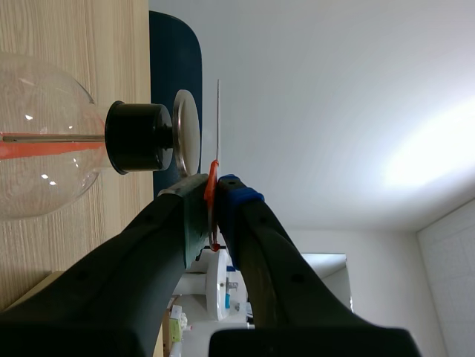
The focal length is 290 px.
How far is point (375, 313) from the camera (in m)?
2.340
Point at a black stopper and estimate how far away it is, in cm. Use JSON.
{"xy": [139, 137], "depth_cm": 14.5}
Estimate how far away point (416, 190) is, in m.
1.918
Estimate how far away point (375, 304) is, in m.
2.368
